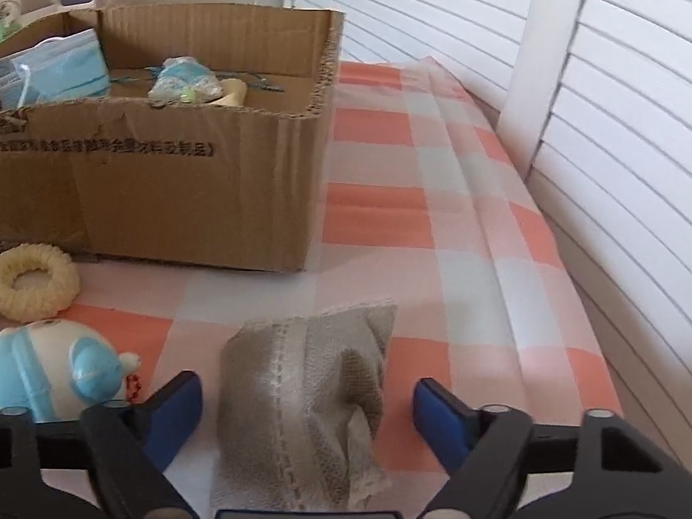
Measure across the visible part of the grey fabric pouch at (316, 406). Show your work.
Actual size ≈ 5.2 cm
Endpoints: (219, 402), (382, 409)
Size in pixels = √((382 - 219)² + (409 - 402)²) = 163 px
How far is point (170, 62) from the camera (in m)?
0.31
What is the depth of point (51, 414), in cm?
10.8
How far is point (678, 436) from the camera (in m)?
0.23
